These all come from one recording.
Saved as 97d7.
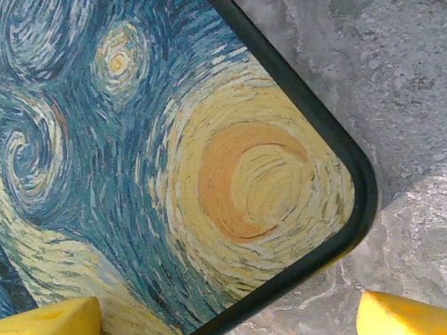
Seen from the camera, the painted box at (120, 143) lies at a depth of 101 millimetres.
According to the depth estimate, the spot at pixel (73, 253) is 104 millimetres from the camera.
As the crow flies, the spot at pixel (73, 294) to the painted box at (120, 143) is 47 millimetres.
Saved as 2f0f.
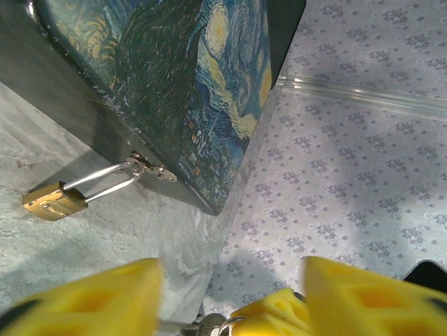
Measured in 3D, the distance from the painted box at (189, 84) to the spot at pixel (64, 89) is 67 millimetres.
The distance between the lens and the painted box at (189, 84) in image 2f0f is 160 millimetres.
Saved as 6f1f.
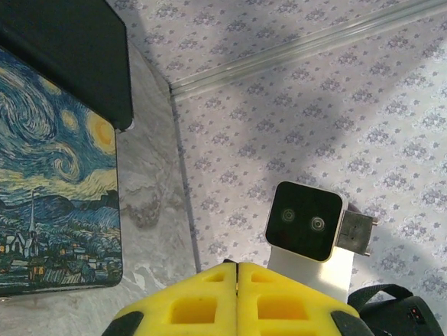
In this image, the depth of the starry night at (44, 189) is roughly 230 millimetres.
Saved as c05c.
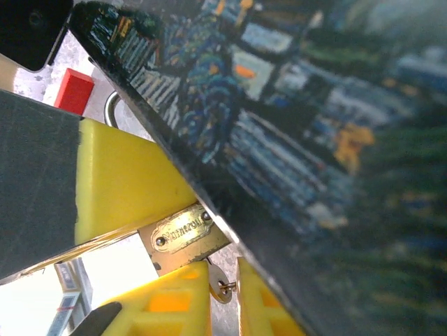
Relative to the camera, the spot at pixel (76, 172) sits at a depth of 74 millimetres.
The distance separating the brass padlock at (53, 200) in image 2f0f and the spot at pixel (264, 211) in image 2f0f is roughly 646 millimetres.
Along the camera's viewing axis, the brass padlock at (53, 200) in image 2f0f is 172 millimetres out.
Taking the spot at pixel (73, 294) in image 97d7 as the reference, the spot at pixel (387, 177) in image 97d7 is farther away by 37 millimetres.
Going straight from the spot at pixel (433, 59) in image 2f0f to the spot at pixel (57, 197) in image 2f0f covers 813 millimetres.
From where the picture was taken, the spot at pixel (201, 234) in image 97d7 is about 93 millimetres away.
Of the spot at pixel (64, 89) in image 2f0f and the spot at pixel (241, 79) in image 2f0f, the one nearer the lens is the spot at pixel (64, 89) in image 2f0f.
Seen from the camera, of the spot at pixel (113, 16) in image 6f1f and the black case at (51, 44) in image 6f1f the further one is the spot at pixel (113, 16) in image 6f1f.
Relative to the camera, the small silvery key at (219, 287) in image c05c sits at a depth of 95 millimetres.
